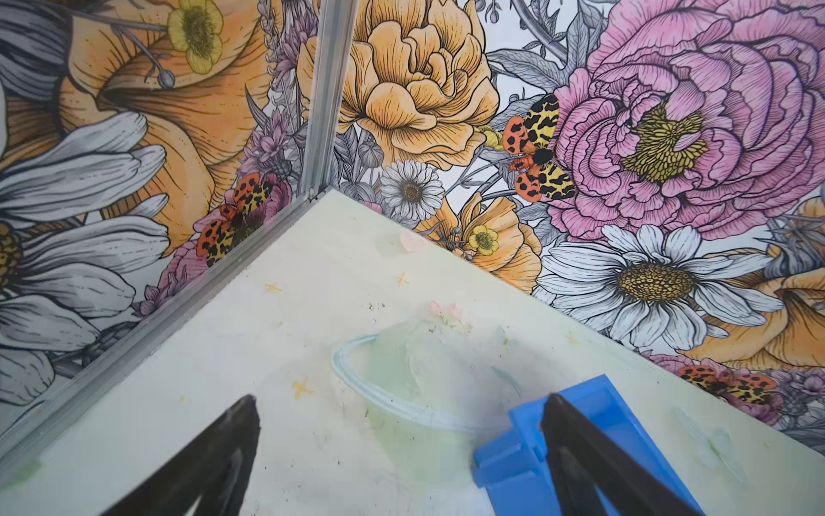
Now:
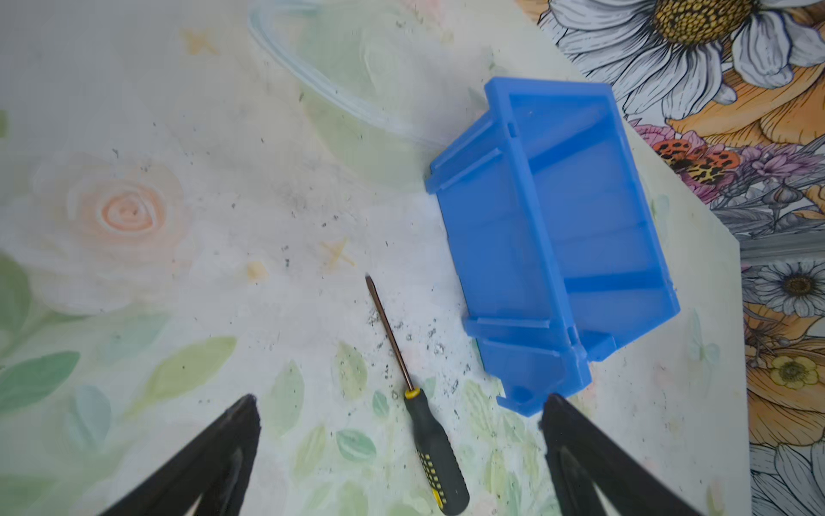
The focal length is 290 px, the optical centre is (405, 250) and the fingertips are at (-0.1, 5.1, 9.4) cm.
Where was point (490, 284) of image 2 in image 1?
out of view
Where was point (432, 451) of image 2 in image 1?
out of view
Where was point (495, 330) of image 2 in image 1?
out of view
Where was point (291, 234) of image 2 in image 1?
out of view
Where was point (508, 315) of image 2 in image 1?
out of view
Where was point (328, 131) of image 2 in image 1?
[387, 440]
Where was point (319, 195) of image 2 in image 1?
[382, 511]
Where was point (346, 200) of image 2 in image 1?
[405, 511]
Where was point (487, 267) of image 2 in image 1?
out of view
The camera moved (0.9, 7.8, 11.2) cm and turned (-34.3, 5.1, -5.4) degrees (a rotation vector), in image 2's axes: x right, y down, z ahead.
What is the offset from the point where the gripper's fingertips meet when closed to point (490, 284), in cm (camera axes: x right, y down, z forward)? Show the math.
Same point in image 1: out of view, so can't triangulate
Estimated depth ≈ 25.0 cm
Right of the camera ≈ 7.4 cm
Down from the camera ≈ 2.7 cm
Offset = (right, down, depth) - fingertips = (7.4, 2.7, 25.0) - (-0.1, 5.1, 9.4) = (7.5, -2.4, 15.6) cm
If I closed now, would that point be between the fingertips? no
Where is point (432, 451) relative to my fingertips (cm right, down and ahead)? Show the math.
Same point in image 1: out of view, so can't triangulate
Estimated depth ≈ 22.8 cm
Right of the camera ≈ 2.2 cm
Down from the camera ≈ 14.8 cm
Offset = (right, down, depth) - fingertips = (2.2, 14.8, 22.8) - (-0.1, 5.1, 9.4) = (2.3, 9.7, 13.4) cm
If I closed now, would that point be between the fingertips? no
